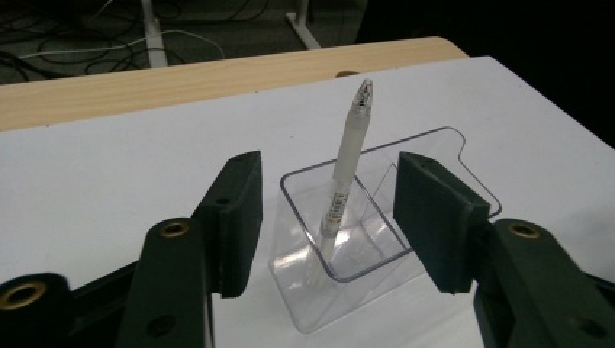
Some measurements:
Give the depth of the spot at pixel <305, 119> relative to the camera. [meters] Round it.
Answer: 0.34 m
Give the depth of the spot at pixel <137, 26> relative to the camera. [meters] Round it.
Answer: 1.53 m
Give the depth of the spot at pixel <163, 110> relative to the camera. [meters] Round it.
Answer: 0.32 m
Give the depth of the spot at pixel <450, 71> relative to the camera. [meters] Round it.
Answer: 0.45 m
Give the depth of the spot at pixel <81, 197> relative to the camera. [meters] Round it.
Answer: 0.24 m
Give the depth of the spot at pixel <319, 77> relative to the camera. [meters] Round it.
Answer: 0.42 m
